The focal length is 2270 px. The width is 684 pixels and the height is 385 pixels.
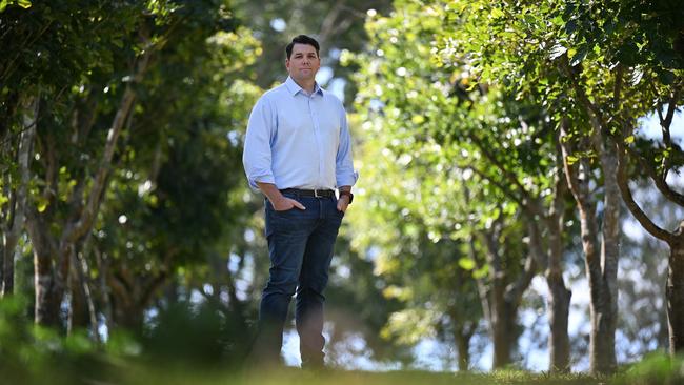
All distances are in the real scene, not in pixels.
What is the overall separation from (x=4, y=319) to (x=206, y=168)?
121 feet

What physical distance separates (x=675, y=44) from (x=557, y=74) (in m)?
2.03

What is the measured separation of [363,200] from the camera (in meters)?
43.5

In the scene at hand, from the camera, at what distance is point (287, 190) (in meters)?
14.2

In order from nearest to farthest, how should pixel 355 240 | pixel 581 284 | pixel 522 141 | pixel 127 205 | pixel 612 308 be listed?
pixel 612 308 → pixel 522 141 → pixel 127 205 → pixel 355 240 → pixel 581 284

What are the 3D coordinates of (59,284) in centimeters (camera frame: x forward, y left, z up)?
(2916, 363, -118)

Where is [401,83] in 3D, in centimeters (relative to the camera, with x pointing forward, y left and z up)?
(3180, -83, 153)

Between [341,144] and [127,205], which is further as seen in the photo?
[127,205]

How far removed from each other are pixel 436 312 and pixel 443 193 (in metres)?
20.8

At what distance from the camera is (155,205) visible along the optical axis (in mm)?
43812

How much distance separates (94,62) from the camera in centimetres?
2131

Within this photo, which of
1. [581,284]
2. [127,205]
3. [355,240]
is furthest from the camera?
[581,284]

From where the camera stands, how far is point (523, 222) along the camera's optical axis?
35750 mm

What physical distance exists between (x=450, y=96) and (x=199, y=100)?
719cm

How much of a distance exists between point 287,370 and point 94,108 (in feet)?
52.3

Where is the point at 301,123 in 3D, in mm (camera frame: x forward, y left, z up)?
(14430, 258, 438)

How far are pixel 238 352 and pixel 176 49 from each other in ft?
66.8

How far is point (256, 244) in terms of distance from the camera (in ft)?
253

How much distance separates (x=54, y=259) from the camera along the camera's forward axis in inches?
1142

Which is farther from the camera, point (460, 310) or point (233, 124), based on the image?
point (460, 310)

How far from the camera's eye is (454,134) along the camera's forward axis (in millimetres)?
28469

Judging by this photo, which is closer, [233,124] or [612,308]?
[612,308]

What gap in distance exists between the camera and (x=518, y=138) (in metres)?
26.6
